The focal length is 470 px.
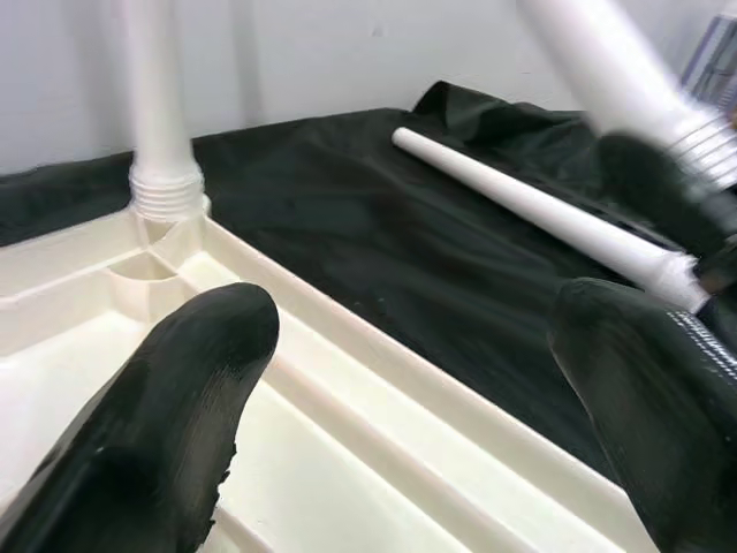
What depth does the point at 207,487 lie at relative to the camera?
0.069 meters

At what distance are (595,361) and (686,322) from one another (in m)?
0.016

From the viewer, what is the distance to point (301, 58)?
53.2 cm

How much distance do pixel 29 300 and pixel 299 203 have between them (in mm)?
225

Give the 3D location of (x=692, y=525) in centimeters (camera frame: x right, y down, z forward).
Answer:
(4.2, 3.2, 6.1)

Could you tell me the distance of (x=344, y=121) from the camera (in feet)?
2.000

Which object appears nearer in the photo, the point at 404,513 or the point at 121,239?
the point at 404,513

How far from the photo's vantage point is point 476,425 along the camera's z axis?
0.216 meters

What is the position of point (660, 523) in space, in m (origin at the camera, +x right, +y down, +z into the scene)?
(0.041, 0.035, 0.066)

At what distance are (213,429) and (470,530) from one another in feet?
0.512

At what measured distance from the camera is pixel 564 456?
206 millimetres

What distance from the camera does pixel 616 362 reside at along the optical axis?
0.075m

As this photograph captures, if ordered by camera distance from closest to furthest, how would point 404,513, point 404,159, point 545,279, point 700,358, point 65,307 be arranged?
1. point 700,358
2. point 404,513
3. point 65,307
4. point 545,279
5. point 404,159

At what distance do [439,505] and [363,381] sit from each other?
0.069 meters

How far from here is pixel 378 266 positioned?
0.362 meters

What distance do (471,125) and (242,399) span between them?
0.647 m

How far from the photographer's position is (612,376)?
0.076 meters

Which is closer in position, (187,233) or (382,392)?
(382,392)

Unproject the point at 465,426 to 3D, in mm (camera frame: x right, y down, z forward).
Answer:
(42, 69, 217)

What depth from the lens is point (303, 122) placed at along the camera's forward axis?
0.578m

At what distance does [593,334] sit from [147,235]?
0.297 m

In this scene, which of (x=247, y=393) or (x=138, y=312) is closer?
(x=247, y=393)

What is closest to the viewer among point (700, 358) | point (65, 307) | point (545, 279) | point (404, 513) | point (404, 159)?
point (700, 358)
